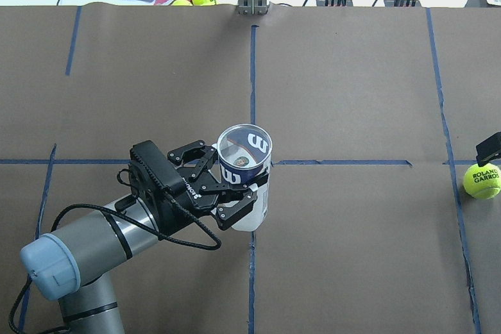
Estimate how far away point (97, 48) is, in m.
0.984
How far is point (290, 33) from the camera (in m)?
1.017
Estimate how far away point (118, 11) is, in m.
1.025
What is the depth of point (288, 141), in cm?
91.3
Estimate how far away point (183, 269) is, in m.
0.821
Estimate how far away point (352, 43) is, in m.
1.007
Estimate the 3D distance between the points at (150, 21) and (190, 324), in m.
0.687
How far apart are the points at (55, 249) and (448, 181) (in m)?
0.720
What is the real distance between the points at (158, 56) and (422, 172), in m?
0.613
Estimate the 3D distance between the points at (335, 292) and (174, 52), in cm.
62.3
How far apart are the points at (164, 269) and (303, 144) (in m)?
0.368
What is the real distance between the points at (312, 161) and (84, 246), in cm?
50.2
